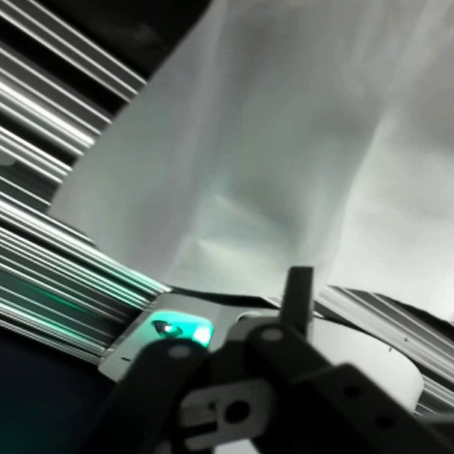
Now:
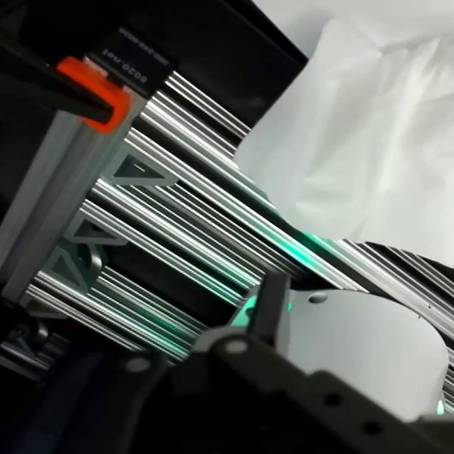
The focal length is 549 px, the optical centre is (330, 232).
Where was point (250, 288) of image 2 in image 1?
[157, 294]
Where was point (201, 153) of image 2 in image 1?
[39, 126]
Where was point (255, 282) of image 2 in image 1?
[164, 287]
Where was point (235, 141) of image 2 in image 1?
[110, 106]
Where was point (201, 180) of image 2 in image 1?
[52, 164]
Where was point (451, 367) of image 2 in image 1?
[425, 392]
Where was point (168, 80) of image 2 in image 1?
out of view
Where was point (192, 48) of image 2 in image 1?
out of view
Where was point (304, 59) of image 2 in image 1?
out of view
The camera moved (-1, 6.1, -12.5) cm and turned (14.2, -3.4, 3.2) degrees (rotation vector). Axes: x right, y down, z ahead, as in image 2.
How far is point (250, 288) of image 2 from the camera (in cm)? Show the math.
In image 1: (157, 294)
Lens distortion: small
With the camera's turn undone = (157, 294) rotated by (-14.2, 3.4, -3.2) degrees = (190, 446)
Parallax in y = 446 - 288 = 158 px
Pixels from centre = 446 - 232 = 214 px
Depth = (focal length * move down - pixels from centre * move ahead) / parallax = (549 * 6.1 - 214 * (-12.5)) / 158 = (3348.9 - (-2675)) / 158 = 6023.9 / 158 = 38.1 cm
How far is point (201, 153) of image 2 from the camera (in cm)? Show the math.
In image 1: (39, 126)
Lens distortion: small
With the camera's turn undone = (39, 126) rotated by (-14.2, 3.4, -3.2) degrees = (82, 279)
Parallax in y = 279 - 153 = 126 px
Pixels from centre = 279 - 232 = 47 px
Depth = (focal length * move down - pixels from centre * move ahead) / parallax = (549 * 6.1 - 47 * (-12.5)) / 126 = (3348.9 - (-587.5)) / 126 = 3936.4 / 126 = 31.2 cm
